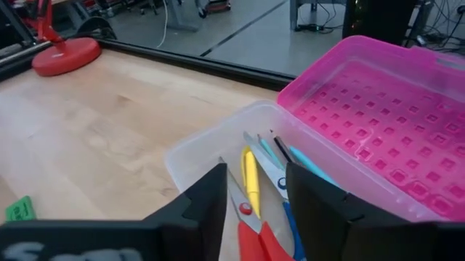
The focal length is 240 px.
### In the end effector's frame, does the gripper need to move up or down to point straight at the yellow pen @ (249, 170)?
down

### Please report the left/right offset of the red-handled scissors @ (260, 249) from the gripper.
0.8 centimeters to the right

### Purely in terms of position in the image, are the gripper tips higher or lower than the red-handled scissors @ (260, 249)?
higher

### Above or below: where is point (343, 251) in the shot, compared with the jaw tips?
below

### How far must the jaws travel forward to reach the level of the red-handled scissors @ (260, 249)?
2.9 centimeters

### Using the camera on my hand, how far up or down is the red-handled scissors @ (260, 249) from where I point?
7.9 centimeters down

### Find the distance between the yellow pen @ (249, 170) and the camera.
22.3 centimeters

